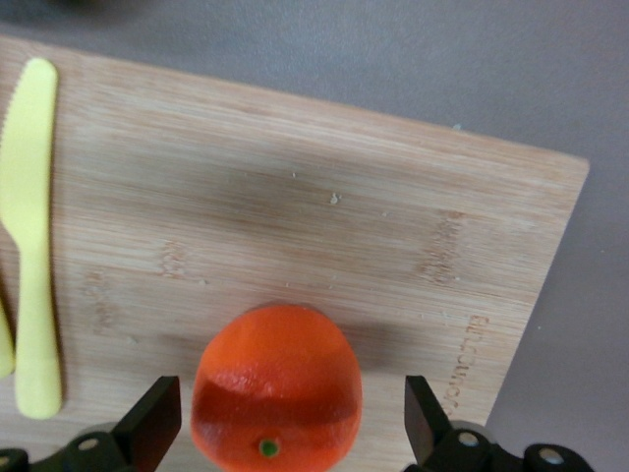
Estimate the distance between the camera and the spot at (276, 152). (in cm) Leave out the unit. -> 16.3
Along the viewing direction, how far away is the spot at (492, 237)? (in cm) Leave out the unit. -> 17.8
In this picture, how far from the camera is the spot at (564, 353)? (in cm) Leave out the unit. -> 21.1
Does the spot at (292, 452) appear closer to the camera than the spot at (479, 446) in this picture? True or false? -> false
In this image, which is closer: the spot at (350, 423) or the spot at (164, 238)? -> spot at (350, 423)
